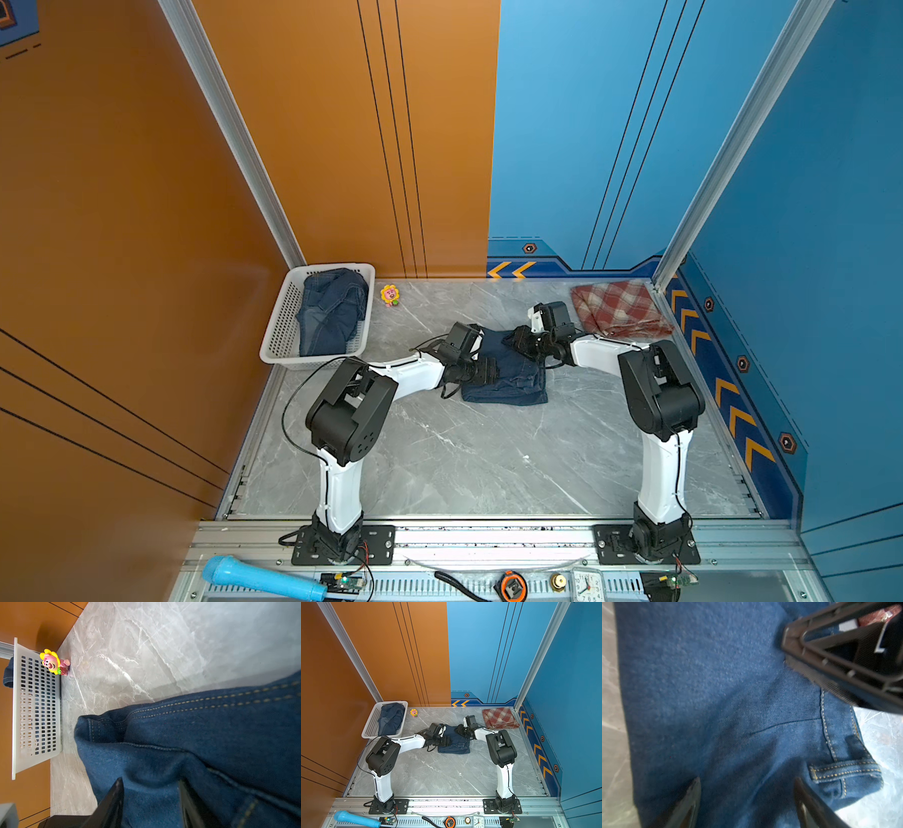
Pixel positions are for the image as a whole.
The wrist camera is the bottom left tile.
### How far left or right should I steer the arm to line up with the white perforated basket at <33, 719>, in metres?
left: 0.310 metres

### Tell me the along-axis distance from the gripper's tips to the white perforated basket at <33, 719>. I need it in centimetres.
23.4 centimetres

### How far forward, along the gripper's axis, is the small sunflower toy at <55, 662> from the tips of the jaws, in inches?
11.4 inches

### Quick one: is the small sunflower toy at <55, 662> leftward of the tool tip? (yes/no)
yes

